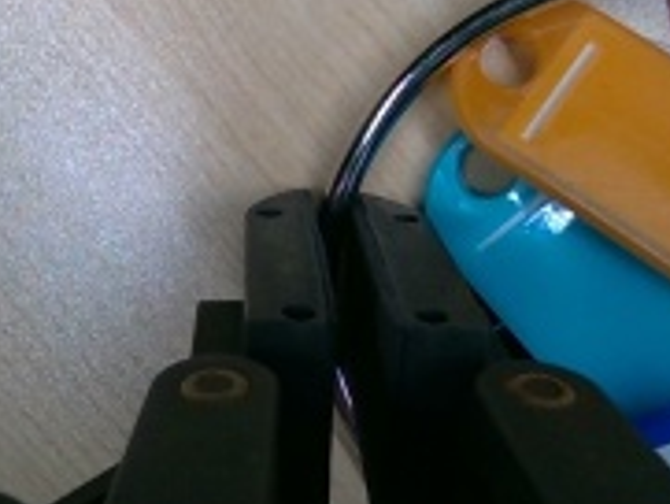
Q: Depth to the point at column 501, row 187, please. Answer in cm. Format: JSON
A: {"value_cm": 10.0}
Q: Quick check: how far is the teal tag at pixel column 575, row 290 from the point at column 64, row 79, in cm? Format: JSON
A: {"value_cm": 6.9}
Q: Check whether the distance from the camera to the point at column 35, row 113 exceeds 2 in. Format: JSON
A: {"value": true}
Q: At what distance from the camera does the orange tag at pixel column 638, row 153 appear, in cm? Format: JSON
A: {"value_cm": 9.6}
